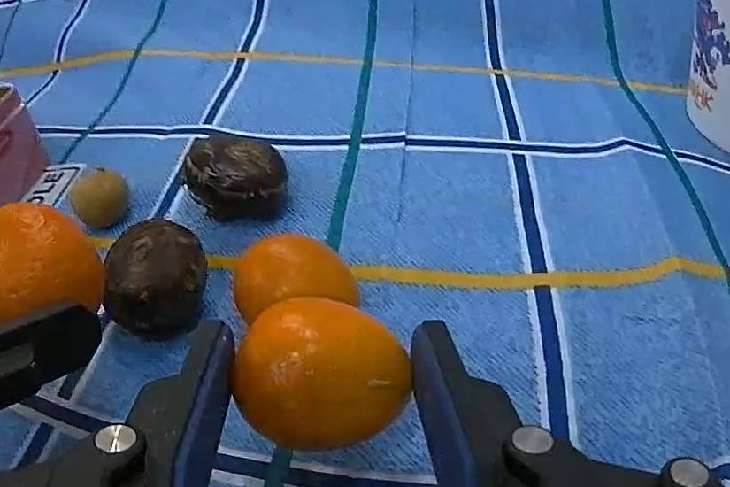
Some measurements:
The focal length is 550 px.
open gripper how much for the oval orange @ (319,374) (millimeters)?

37

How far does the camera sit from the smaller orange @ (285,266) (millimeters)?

158

